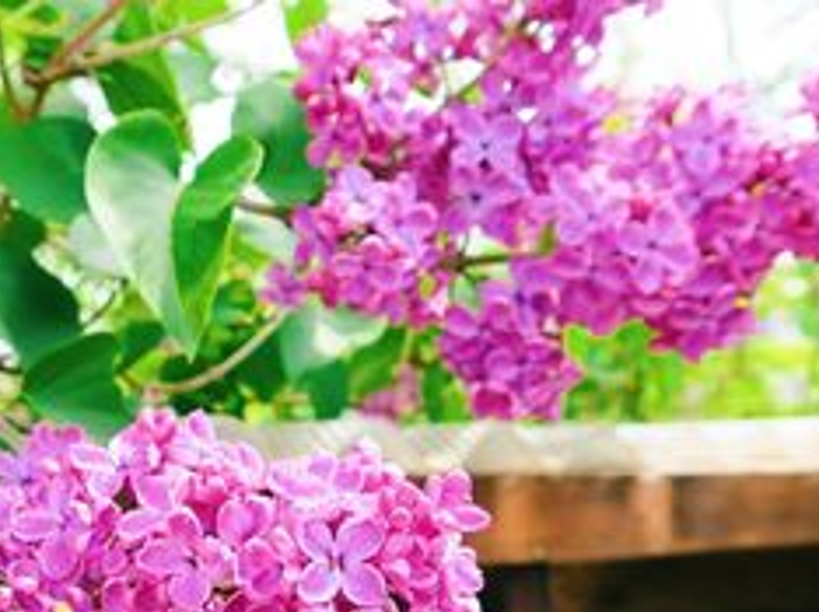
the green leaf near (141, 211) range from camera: 66 centimeters
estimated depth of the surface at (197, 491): 58 centimeters
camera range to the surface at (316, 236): 76 centimeters
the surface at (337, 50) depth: 77 centimeters
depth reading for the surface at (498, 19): 76 centimeters
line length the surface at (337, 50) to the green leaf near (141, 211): 14 centimeters
